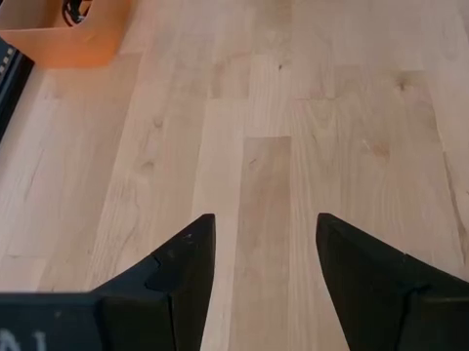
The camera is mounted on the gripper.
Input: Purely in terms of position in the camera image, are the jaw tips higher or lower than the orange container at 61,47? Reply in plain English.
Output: In the camera image, the jaw tips appear lower than the orange container at 61,47.
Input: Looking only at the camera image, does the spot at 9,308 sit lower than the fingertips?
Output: Yes.
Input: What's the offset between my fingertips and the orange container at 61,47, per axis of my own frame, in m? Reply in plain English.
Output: Measured from the fingertips in the gripper frame, the orange container at 61,47 lies 0.220 meters to the left, 0.075 meters up and 0.308 meters forward.
